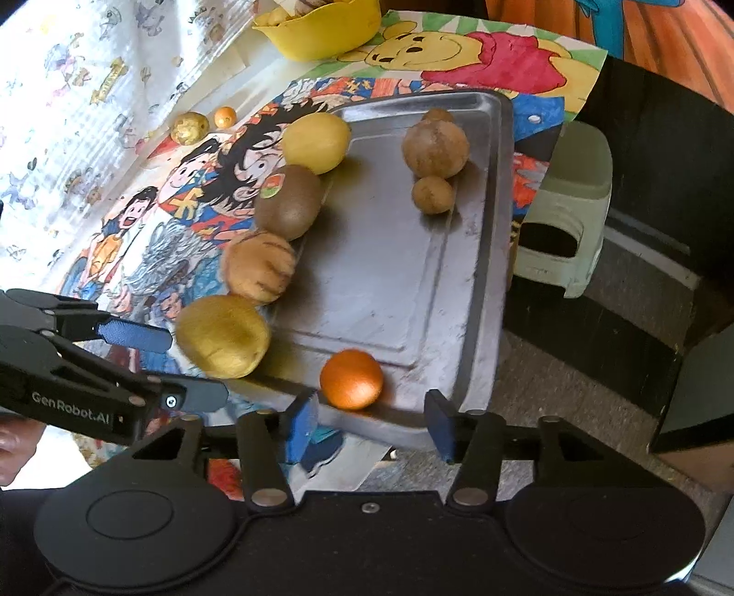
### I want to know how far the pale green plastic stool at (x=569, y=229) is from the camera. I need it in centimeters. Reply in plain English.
It's 60.6cm away.

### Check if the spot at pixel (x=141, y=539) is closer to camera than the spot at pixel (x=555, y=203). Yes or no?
Yes

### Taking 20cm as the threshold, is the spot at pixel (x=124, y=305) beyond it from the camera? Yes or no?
Yes

